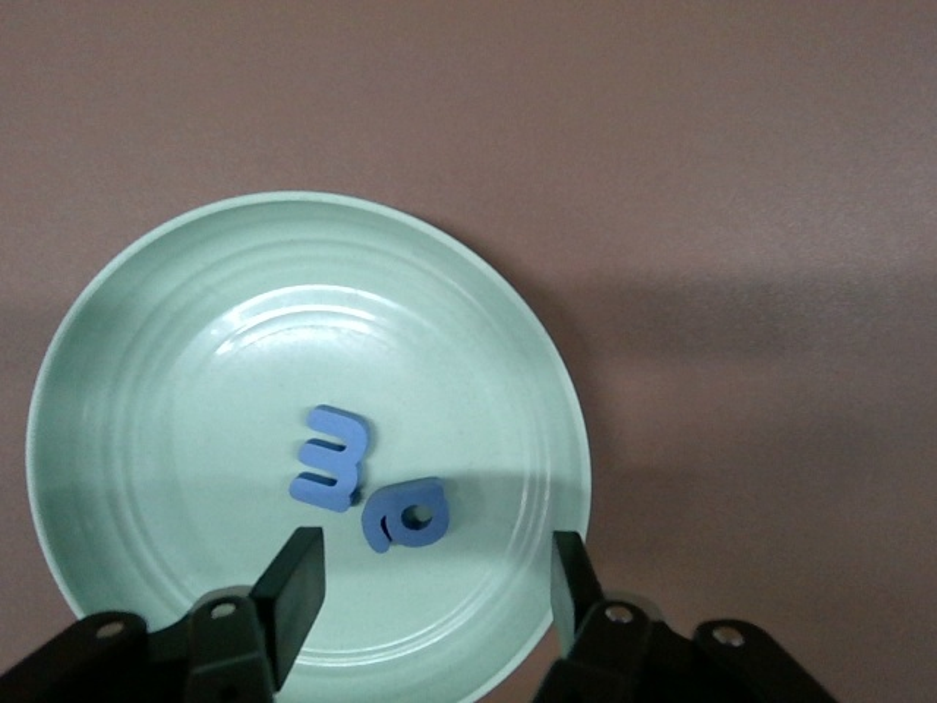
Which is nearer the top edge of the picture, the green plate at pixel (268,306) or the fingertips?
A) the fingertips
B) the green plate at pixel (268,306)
B) the green plate at pixel (268,306)

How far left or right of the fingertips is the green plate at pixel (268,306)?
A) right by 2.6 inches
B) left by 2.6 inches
B) left by 2.6 inches

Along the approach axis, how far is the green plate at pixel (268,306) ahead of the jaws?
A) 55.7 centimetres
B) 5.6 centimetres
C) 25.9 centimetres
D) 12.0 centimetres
B) 5.6 centimetres

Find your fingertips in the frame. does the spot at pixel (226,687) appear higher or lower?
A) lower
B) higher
A) lower

